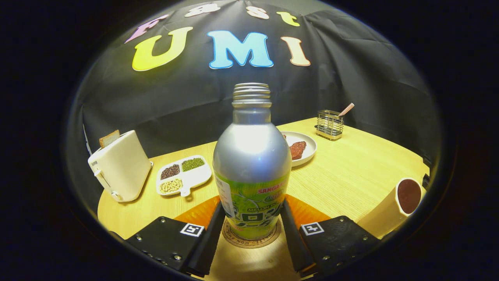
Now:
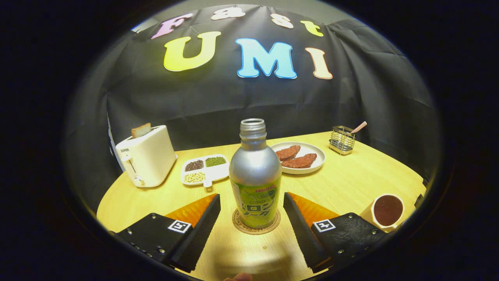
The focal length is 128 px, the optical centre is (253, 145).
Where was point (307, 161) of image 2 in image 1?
[296, 151]
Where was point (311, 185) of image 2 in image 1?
[307, 178]
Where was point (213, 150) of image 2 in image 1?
[189, 152]
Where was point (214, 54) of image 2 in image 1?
[184, 48]
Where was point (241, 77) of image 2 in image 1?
[214, 68]
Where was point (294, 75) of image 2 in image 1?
[270, 64]
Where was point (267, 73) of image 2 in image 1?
[242, 63]
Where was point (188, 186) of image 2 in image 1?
[166, 197]
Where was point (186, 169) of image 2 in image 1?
[162, 177]
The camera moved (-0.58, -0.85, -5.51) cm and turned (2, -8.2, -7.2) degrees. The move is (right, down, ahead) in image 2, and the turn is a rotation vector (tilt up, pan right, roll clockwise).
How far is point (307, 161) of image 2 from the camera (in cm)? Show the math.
In image 1: (296, 151)
Lens distortion: small
With the camera's turn undone = (296, 151) rotated by (-2, 8.2, 7.2) degrees = (316, 163)
Shift in x = 316 - 307 = 9 px, too small to triangulate
Estimated depth ≈ 37.2 cm
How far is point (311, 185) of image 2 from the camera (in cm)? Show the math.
In image 1: (307, 178)
Lens distortion: too large to triangulate
Estimated depth ≈ 27.9 cm
